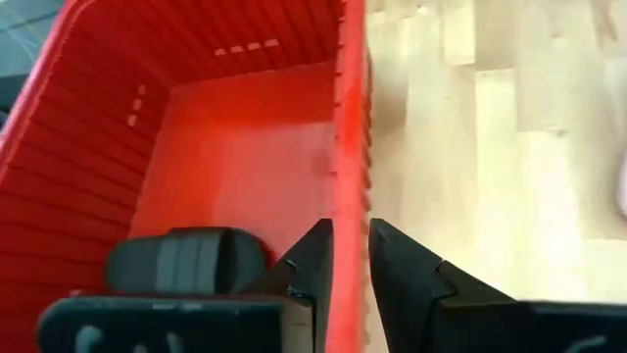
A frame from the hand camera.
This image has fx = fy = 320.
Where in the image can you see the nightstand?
no nightstand in view
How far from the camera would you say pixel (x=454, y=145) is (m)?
0.421 m
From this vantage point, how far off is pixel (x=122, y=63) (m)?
0.530 m
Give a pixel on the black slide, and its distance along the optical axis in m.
(x=186, y=260), 0.392 m
